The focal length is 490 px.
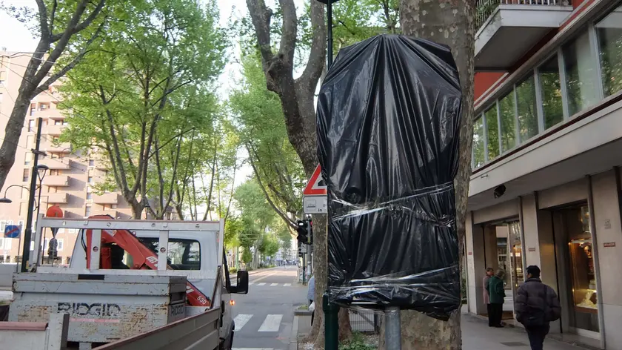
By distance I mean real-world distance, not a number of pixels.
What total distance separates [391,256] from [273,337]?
39.0ft

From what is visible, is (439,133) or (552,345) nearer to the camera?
(439,133)

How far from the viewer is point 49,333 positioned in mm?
2553

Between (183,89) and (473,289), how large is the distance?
14156 mm

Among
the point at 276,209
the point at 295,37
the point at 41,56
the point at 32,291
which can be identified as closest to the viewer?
the point at 32,291

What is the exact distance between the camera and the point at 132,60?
18.5m

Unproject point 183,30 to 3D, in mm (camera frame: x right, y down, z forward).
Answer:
(-4852, -5470, 18641)

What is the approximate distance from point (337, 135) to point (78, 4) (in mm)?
10907

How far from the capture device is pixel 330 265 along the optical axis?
2254 mm

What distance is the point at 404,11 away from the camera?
3809 millimetres

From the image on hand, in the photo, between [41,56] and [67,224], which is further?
[41,56]

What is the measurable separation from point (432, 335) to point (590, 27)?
26.2 feet

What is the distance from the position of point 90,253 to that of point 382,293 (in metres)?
5.32

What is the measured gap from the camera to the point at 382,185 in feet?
7.23

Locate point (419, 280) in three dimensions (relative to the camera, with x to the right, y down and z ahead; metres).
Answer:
(0.46, 0.45, 2.09)

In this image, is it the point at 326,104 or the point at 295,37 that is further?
the point at 295,37

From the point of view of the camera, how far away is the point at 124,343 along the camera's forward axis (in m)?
2.66

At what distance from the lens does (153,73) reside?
1917 cm

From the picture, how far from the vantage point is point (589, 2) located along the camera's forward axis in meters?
8.77

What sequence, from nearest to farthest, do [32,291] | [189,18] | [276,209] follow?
[32,291] → [189,18] → [276,209]

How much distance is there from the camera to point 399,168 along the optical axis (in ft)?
7.28

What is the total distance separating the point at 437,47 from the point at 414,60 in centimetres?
18

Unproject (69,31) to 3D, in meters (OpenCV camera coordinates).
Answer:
(-5.24, -3.10, 10.63)
